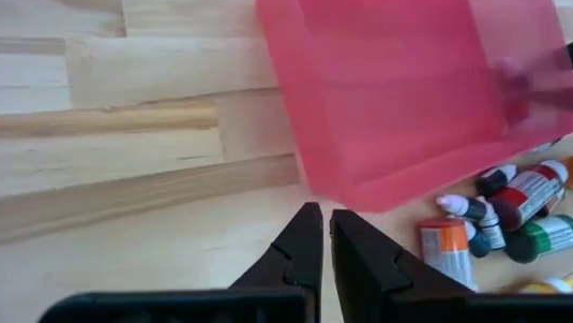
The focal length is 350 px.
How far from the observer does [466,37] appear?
0.335 metres

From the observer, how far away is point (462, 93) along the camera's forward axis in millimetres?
324

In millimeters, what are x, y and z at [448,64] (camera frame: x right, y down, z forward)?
(153, -91, 321)

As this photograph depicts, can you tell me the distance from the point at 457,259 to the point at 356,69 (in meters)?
0.169

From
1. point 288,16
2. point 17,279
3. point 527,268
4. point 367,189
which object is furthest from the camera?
point 527,268

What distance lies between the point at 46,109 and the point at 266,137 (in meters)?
0.132

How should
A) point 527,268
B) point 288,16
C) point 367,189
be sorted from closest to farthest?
1. point 288,16
2. point 367,189
3. point 527,268

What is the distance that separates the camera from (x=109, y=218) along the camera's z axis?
0.680ft

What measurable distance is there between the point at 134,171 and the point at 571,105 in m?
0.364

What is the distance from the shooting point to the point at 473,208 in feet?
0.960

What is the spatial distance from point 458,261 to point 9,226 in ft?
0.958

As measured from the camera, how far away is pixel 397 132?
11.44 inches

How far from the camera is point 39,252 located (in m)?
0.193

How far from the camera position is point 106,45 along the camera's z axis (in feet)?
0.711

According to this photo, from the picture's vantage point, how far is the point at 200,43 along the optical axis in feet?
0.783

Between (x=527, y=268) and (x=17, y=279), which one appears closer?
(x=17, y=279)

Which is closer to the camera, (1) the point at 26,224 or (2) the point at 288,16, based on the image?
(1) the point at 26,224

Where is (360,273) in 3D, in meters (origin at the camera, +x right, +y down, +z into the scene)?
(0.016, 0.023, 0.073)

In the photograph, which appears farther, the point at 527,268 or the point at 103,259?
the point at 527,268

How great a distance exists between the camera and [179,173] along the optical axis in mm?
224

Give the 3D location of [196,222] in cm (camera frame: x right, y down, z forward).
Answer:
(-5.7, 3.9, 22.4)

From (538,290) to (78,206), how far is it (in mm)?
375

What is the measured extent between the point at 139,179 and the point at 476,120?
29.8 cm
